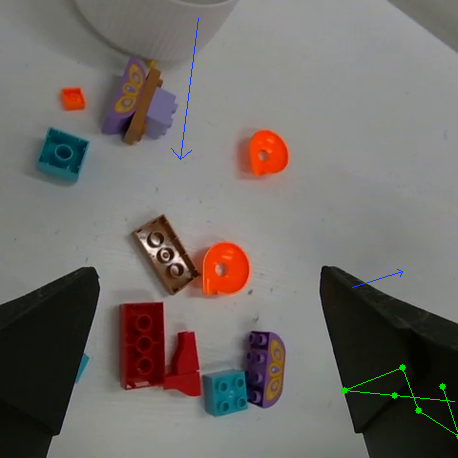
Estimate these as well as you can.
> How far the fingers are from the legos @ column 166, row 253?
0.179 m
